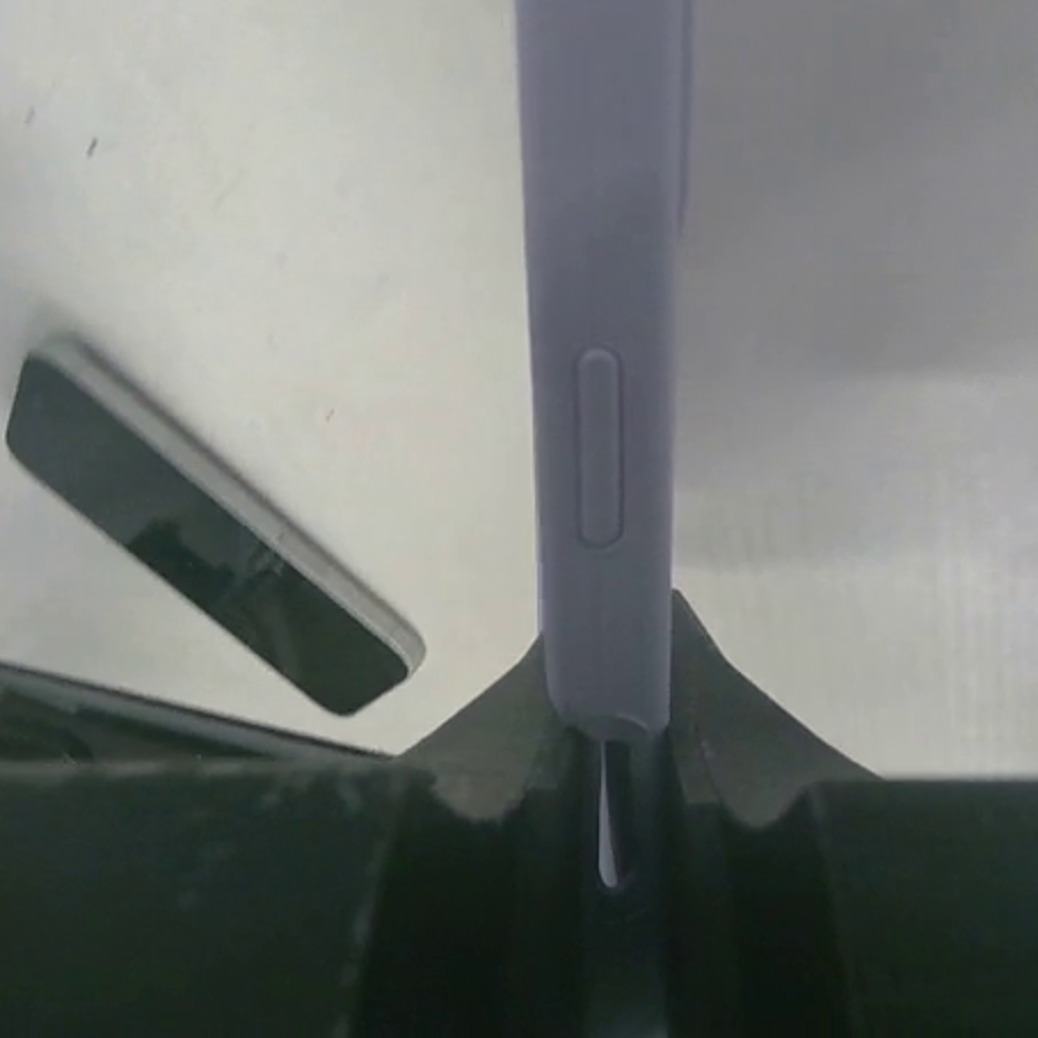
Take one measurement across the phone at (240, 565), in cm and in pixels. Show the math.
Real size ≈ 14.6 cm
Edges: (21, 376), (386, 691)
Size in pixels = √((386 - 21)² + (691 - 376)²) = 482 px
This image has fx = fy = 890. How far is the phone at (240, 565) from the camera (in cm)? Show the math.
Distance = focal length · real size / size in pixels = 890 · 14.6 / 482 = 27.0 cm
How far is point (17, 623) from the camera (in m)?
0.40
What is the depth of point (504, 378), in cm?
20.2
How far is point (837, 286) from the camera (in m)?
0.16
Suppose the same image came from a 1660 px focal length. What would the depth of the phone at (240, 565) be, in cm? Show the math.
Distance = focal length · real size / size in pixels = 1660 · 14.6 / 482 = 50.3 cm
